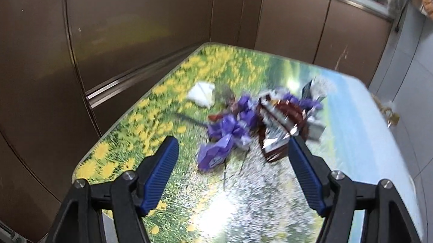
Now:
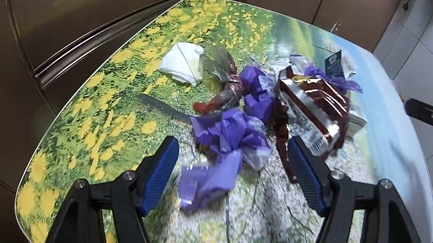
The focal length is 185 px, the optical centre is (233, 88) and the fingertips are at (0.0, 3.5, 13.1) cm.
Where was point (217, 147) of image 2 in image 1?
[220, 136]
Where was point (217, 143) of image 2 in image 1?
[220, 134]
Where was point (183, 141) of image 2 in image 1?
[202, 137]
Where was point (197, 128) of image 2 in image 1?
[210, 129]
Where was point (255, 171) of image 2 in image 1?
[243, 153]
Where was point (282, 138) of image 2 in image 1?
[263, 137]
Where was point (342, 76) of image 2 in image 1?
[310, 99]
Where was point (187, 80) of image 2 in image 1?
[205, 105]
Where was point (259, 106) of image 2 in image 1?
[247, 118]
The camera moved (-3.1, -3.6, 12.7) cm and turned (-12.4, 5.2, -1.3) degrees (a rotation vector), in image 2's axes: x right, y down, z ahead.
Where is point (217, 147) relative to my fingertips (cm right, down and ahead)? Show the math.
Match in image 1: (220, 136)
Lens distortion: small
Corrected for the turn = (220, 136) rotated by (12.4, -5.2, 1.3) degrees = (203, 95)
Disparity in y = 95 - 147 = -52 px
Pixels from centre = 95 - 88 = 7 px
Depth = (focal length × move down - pixels from centre × move ahead) / disparity = (185 × (-3.6) - 7 × 12.7) / (-52) = (-666 - 88.9) / (-52) = -754.9 / (-52) = 14.5 cm
Right of the camera ≈ -1.3 cm
Down from the camera ≈ 4.8 cm
Offset = (right, down, depth) - fingertips = (-1.3, 4.8, 14.5) - (0.0, 3.5, 13.1) = (-1.3, 1.3, 1.4) cm
Is that point where the fingertips would close? maybe
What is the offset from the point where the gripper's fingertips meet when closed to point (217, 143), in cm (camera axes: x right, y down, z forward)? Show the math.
Match in image 1: (220, 134)
Lens distortion: small
Corrected for the turn = (220, 134) rotated by (12.4, -5.2, 1.3) degrees = (203, 93)
Disparity in y = 93 - 143 = -50 px
Pixels from centre = 93 - 88 = 5 px
Depth = (focal length × move down - pixels from centre × move ahead) / disparity = (185 × (-3.6) - 5 × 12.7) / (-50) = (-666 - 63.5) / (-50) = -729.5 / (-50) = 14.6 cm
Right of the camera ≈ -1.3 cm
Down from the camera ≈ 4.5 cm
Offset = (right, down, depth) - fingertips = (-1.3, 4.5, 14.6) - (0.0, 3.5, 13.1) = (-1.3, 1.0, 1.5) cm
Is that point where the fingertips would close? maybe
